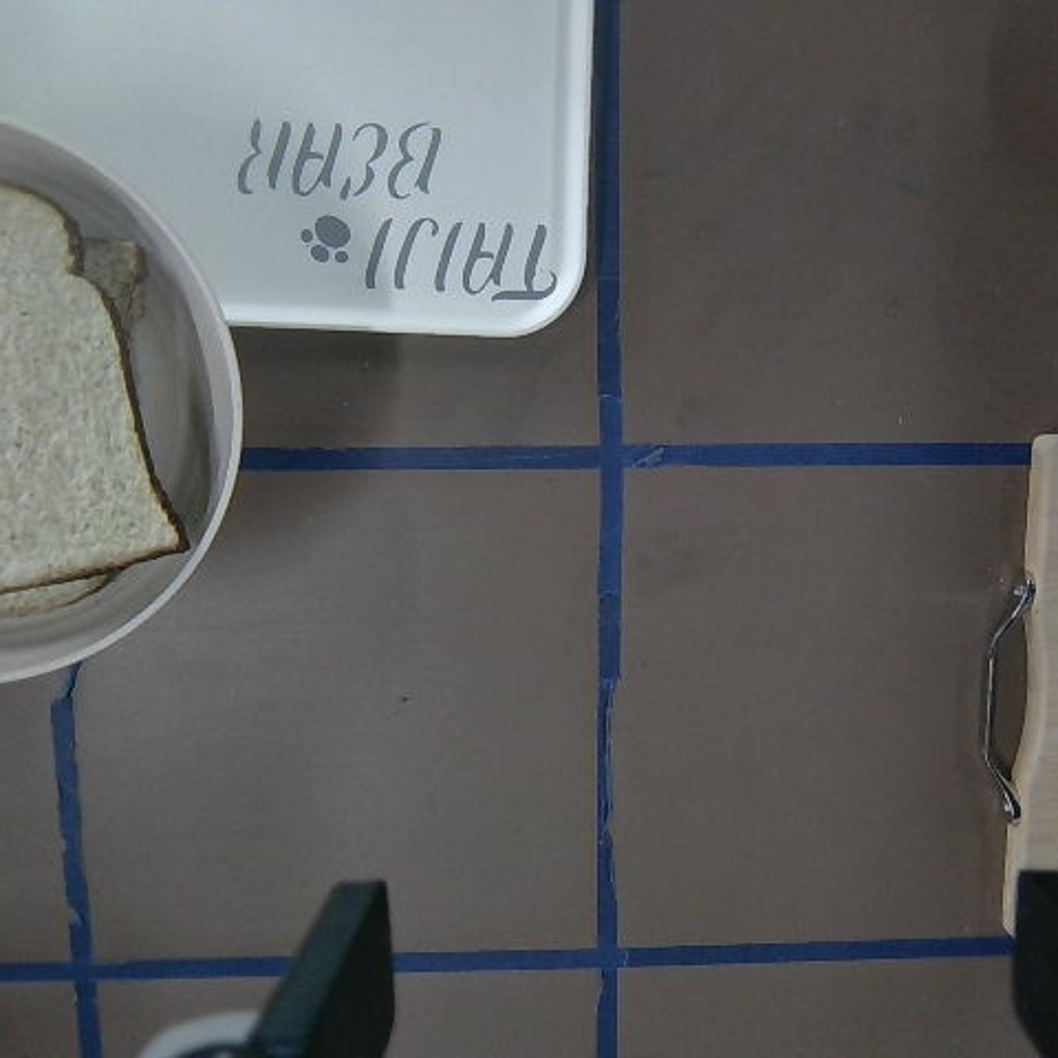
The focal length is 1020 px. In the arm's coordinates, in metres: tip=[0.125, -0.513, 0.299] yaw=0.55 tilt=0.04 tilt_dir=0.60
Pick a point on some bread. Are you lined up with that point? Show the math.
Bread: at (34, 490)
Where the gripper would land: (621, 598)
Offset right in the picture ≈ -0.188 m
Offset up in the picture ≈ 0.060 m
Picture right, in the arm's axes = (cos(yaw), sin(yaw)) = (cos(0.55), sin(0.55)) = (0.853, 0.523)
Picture up, in the arm's axes = (-sin(yaw), cos(yaw)) = (-0.523, 0.853)
Move = offset right · picture right + offset up · picture up = -0.188 · (0.853, 0.523) + 0.060 · (-0.523, 0.853) = (-0.192, -0.047) m
Target = tip + move = (0.125, -0.513) + (-0.192, -0.047) = (-0.067, -0.560) m
Length of the move = √((-0.192)² + (-0.047)²) = 0.198 m
Lined up (within 0.02 m)? 0.198 ≥ 0.02, so no
